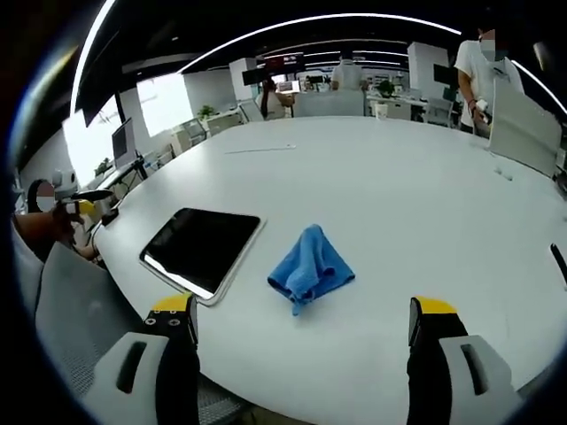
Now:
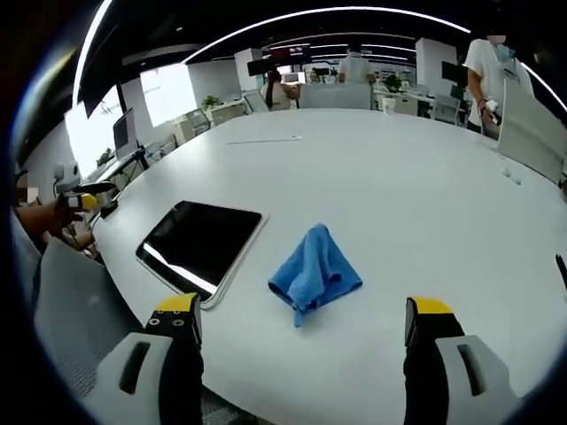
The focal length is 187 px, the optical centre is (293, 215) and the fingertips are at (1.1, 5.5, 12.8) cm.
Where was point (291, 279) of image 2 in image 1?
[288, 273]
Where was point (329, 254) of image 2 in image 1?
[323, 251]
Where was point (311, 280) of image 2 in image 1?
[306, 272]
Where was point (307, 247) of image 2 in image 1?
[303, 245]
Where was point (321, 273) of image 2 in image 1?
[315, 267]
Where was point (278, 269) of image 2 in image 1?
[277, 266]
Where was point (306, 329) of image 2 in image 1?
[304, 318]
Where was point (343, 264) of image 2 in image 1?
[336, 259]
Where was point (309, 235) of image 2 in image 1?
[305, 235]
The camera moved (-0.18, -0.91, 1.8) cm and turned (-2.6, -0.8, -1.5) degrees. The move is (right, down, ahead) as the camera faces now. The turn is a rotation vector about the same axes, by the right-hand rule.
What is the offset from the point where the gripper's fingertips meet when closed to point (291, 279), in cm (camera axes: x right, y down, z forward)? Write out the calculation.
Match in image 1: (288, 273)
Lens distortion: small
Without the rotation = (288, 273) rotated by (2.6, 0.8, 1.5) degrees = (289, 264)
Shift in y = 264 - 279 = -15 px
Pixels from centre = 264 - 215 = 49 px
Depth = (focal length × move down - pixels from centre × move ahead) / shift = (187 × (-0.91) - 49 × 1.8) / (-15) = (-170.17 - 88.2) / (-15) = -258.37 / (-15) = 17.2 cm
Right of the camera ≈ -0.3 cm
Down from the camera ≈ 6.1 cm
From the fingertips = (right, down, depth) - fingertips = (-0.3, 6.1, 17.2) - (1.1, 5.5, 12.8) = (-1.4, 0.6, 4.4) cm
Between the fingers? no
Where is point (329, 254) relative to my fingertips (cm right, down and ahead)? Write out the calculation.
Match in image 1: (323, 251)
Lens distortion: small
Without the rotation = (323, 251) rotated by (2.6, 0.8, 1.5) degrees = (325, 243)
Shift in y = 243 - 254 = -11 px
Pixels from centre = 243 - 215 = 28 px
Depth = (focal length × move down - pixels from centre × move ahead) / shift = (187 × (-0.91) - 28 × 1.8) / (-11) = (-170.17 - 50.4) / (-11) = -220.57 / (-11) = 20.1 cm
Right of the camera = (x - centre x) × depth / focal length = (329 - 293) × 20.1 / 187 = 3.9 cm
Down from the camera = (y - centre y) × depth / focal length = (254 - 215) × 20.1 / 187 = 4.2 cm
From the fingertips = (right, down, depth) - fingertips = (3.9, 4.2, 20.1) - (1.1, 5.5, 12.8) = (2.8, -1.3, 7.3) cm
Between the fingers? no
